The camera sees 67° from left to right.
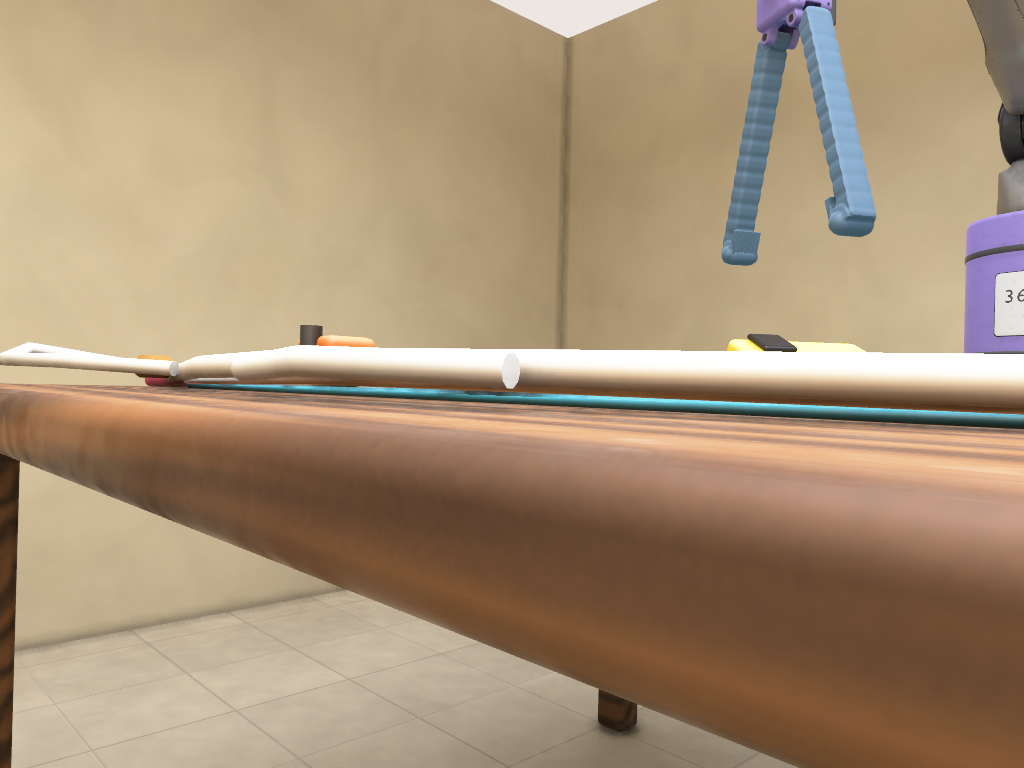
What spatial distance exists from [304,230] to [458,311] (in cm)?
73.8

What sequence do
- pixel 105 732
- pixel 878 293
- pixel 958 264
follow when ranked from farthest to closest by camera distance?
pixel 878 293 → pixel 958 264 → pixel 105 732

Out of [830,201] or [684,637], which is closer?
[684,637]

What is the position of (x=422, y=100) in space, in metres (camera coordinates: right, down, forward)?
(-0.353, -1.117, 3.039)

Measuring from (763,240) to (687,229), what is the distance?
344 millimetres

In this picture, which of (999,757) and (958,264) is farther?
(958,264)

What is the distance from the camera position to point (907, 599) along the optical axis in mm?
106

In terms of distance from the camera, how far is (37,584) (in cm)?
215.5

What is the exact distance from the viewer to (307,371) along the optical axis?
0.425m

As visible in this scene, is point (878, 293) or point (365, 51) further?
point (365, 51)

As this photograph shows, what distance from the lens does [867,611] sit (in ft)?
0.360

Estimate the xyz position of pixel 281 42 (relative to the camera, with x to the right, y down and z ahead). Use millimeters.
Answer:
(-786, -1164, 2629)

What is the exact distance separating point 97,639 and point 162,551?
294mm

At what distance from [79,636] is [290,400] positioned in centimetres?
218.7

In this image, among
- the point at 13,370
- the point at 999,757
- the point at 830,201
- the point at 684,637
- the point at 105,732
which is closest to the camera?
the point at 999,757

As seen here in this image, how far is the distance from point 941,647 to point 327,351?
35.6 centimetres

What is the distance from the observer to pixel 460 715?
1783mm

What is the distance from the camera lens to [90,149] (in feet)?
7.318

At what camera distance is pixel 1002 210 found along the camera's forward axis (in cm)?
147.2

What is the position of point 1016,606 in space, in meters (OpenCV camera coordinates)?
(0.063, 0.028, 0.097)

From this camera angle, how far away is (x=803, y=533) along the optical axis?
11.8 cm

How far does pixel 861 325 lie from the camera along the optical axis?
8.517 feet

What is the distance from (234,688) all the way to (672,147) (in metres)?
2.524
